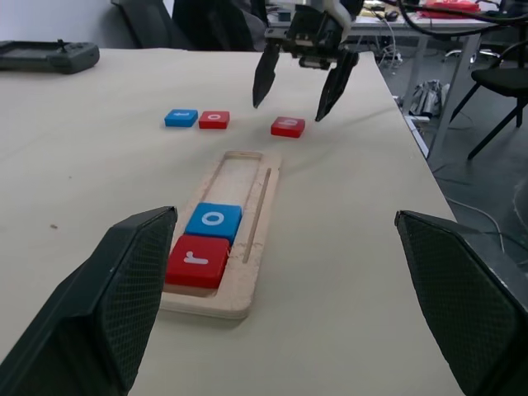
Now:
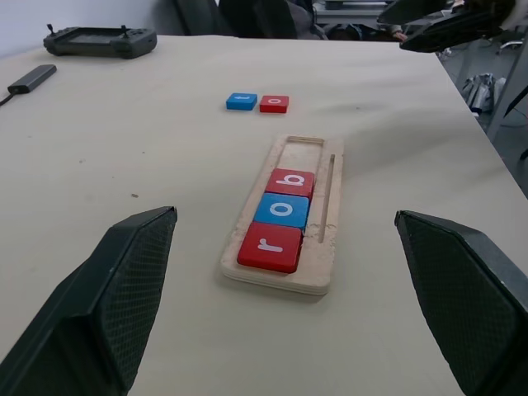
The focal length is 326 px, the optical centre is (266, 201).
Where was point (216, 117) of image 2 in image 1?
[154, 134]
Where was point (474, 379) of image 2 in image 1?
on the gripper
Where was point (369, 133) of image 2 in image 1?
[306, 146]
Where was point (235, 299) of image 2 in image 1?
[154, 330]
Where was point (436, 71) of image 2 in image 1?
[375, 82]
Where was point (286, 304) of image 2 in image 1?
[207, 331]
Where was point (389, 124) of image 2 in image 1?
[327, 136]
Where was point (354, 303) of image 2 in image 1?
[275, 324]
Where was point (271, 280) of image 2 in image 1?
[191, 308]
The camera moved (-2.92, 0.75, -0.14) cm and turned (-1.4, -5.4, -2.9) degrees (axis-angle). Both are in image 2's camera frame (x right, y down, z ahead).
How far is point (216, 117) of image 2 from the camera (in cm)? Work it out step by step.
Match in image 1: (154, 134)
Lens distortion: small
Without the rotation = (154, 134) rotated by (1.4, 5.4, 2.9) degrees = (190, 123)
Disparity in x = 190 - 216 = -26 px
Pixels from centre = 190 - 266 = -76 px
Depth = (focal length × move right - pixels from centre × move ahead) / disparity = (326 × (-2.92) - (-76) × (-0.14)) / (-26) = (-951.92 - 10.64) / (-26) = -962.56 / (-26) = 37.0 cm
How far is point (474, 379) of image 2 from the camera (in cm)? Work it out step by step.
Match in image 1: it moves with the camera, so can't triangulate
Estimated depth ≈ 6.7 cm
